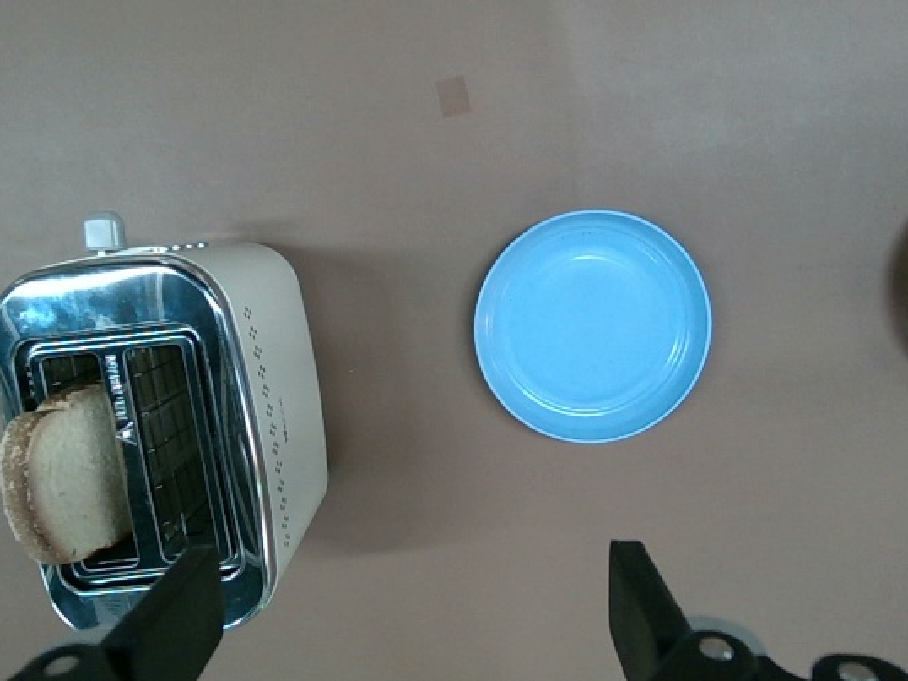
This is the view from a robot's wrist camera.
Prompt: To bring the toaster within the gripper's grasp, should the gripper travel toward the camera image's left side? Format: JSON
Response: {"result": "yes"}

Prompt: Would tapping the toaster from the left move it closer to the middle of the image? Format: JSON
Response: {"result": "yes"}

